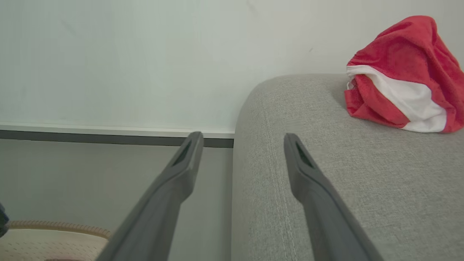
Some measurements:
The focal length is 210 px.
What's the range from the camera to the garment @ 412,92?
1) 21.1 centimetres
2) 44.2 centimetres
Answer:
1
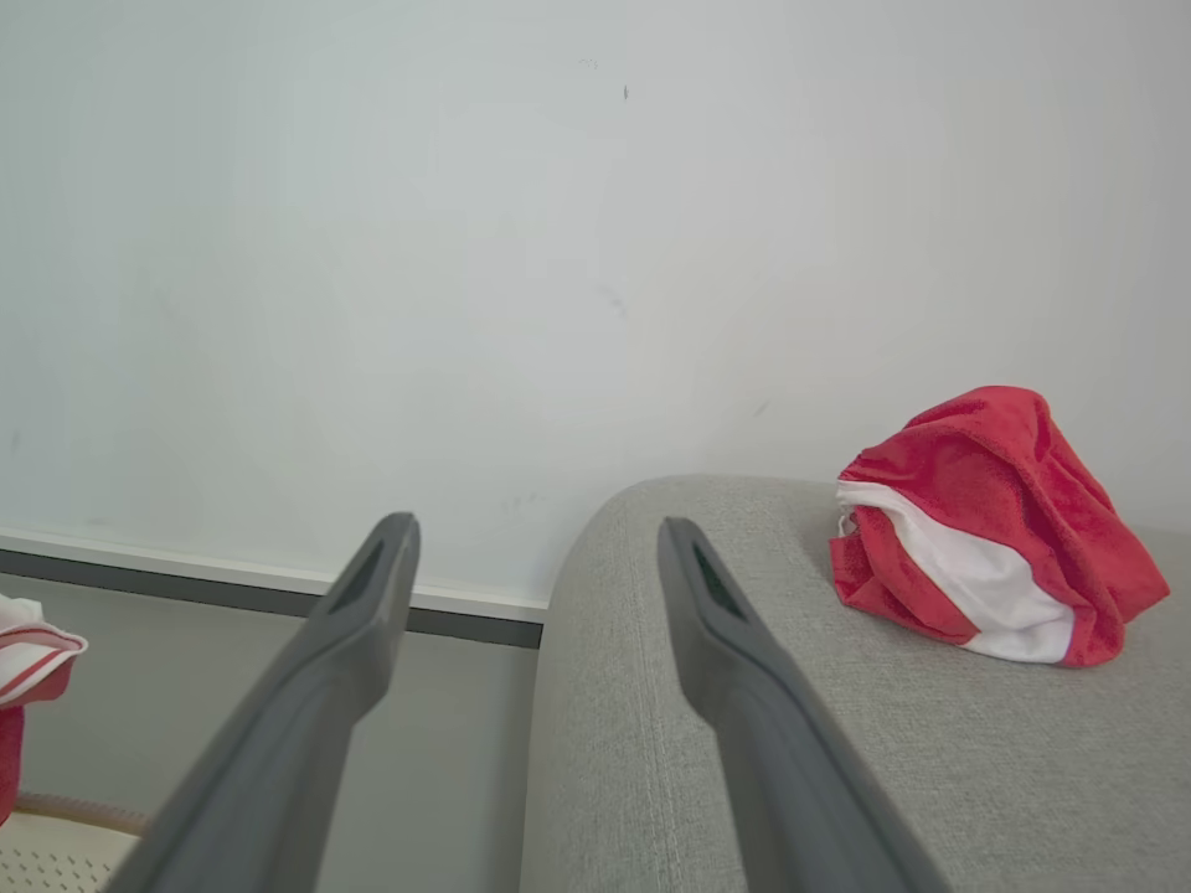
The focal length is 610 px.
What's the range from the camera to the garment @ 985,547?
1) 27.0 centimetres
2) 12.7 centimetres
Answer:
1
